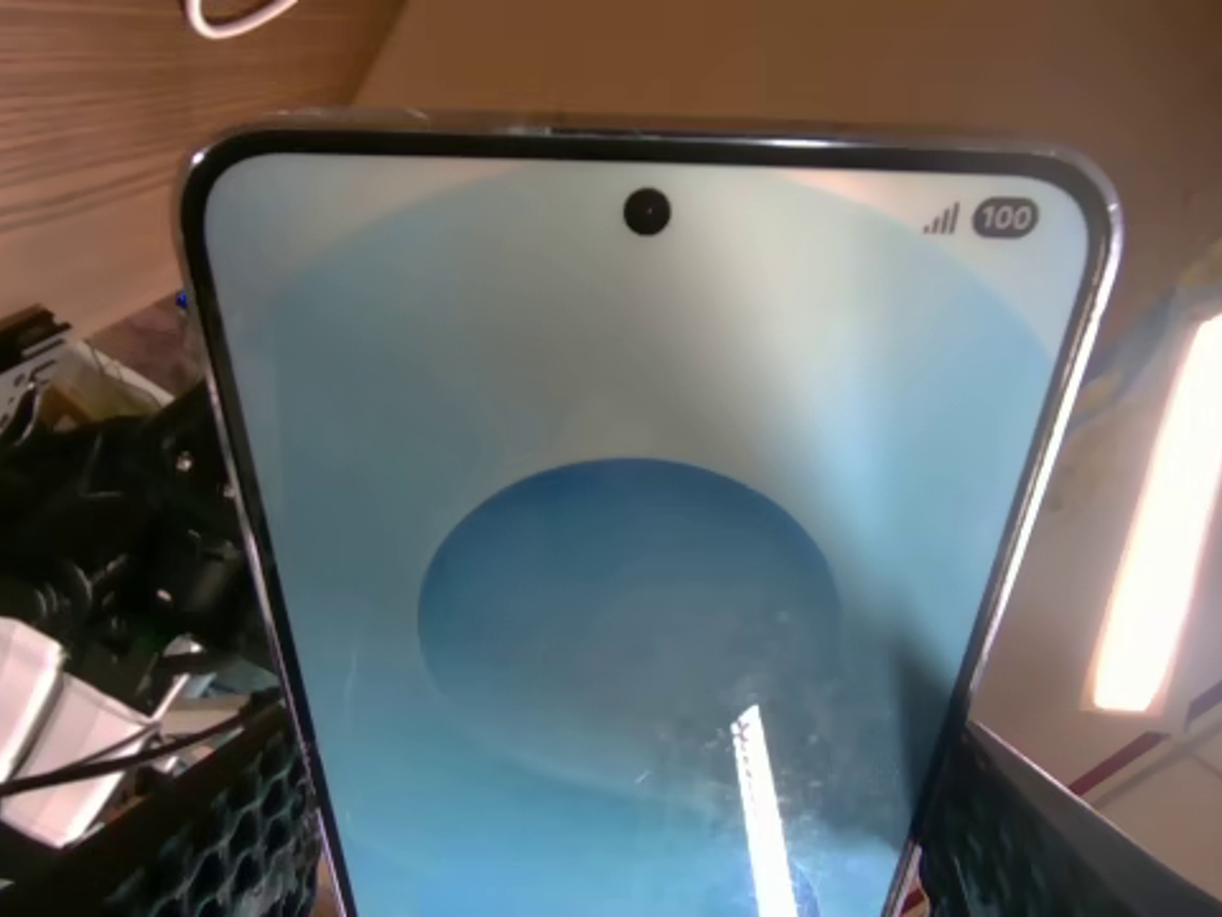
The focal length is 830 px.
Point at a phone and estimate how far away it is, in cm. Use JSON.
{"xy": [642, 373], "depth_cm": 6.8}
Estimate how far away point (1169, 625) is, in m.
2.469
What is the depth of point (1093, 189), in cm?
6.2
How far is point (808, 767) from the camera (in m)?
0.088
